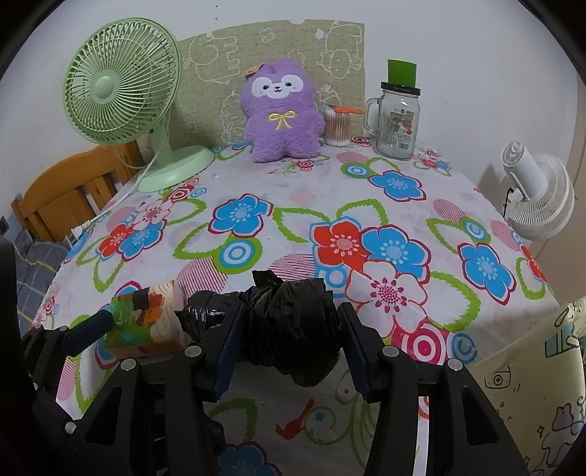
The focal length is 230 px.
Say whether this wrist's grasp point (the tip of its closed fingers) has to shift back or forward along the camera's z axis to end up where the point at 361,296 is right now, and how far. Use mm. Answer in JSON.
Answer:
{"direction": "forward", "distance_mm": 40}

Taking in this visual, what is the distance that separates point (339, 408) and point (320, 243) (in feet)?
0.480

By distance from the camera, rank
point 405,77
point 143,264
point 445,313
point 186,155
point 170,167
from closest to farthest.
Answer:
1. point 445,313
2. point 143,264
3. point 405,77
4. point 170,167
5. point 186,155

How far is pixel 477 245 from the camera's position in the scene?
0.638ft

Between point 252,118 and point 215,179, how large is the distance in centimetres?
12.3

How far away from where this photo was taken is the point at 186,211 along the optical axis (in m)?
0.278

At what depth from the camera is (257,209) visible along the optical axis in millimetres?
262

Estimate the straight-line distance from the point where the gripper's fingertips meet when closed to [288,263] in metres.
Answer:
0.075

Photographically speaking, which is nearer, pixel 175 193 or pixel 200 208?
pixel 200 208

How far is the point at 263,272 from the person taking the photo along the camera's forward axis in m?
0.140

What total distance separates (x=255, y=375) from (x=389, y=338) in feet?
0.315

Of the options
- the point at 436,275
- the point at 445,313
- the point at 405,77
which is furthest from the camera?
the point at 405,77

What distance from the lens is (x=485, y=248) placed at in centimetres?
19.0

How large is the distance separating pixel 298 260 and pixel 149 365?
0.151m

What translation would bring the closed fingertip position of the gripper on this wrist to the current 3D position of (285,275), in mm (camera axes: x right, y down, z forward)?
(-6, -16, 61)

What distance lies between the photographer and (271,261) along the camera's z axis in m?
0.203

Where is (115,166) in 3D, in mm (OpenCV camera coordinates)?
(-458, -220, 425)

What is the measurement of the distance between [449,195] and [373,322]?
0.249 m

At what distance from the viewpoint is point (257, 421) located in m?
0.109

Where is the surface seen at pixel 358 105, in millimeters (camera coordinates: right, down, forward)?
(149, -323, 408)

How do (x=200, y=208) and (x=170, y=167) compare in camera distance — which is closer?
(x=200, y=208)

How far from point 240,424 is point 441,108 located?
2.203 ft

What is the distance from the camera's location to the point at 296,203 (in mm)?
266

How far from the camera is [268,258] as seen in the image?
20.5cm

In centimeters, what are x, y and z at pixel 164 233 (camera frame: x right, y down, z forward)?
(-15.7, -2.2, 24.9)

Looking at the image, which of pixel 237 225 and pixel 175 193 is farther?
pixel 175 193

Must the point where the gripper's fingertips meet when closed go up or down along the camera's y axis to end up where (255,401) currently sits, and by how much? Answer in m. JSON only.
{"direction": "down", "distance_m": 0.059}
